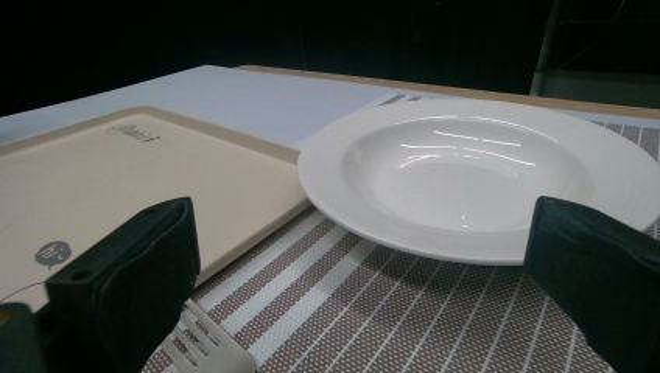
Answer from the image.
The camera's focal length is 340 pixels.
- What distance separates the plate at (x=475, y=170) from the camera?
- 10.1 inches
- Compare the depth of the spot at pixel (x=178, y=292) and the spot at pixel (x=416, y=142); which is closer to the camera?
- the spot at pixel (x=178, y=292)
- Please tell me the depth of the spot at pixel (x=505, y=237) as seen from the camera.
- 6.3 inches
